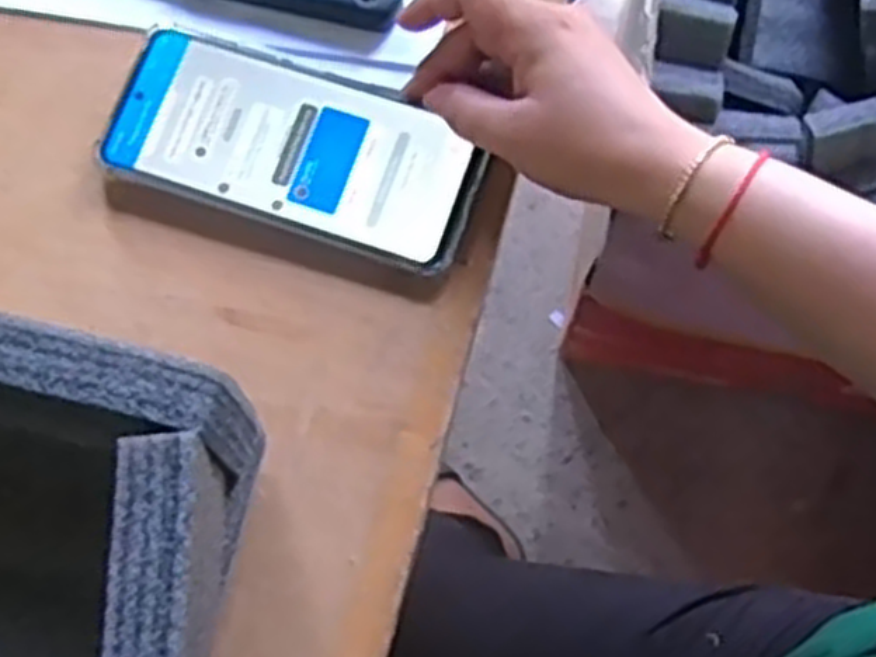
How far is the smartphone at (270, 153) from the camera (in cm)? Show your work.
Edges: (121, 93), (472, 207)
Actual span parallel to the image plane: about 16.5 cm
Span in pixels = sqrt((472 - 121)^2 + (207 - 93)^2) = 369 px
Focal length: about 1090 px
Depth = focal length * actual span / span in pixels = 1090 * 16.5 / 369 = 48.7 cm
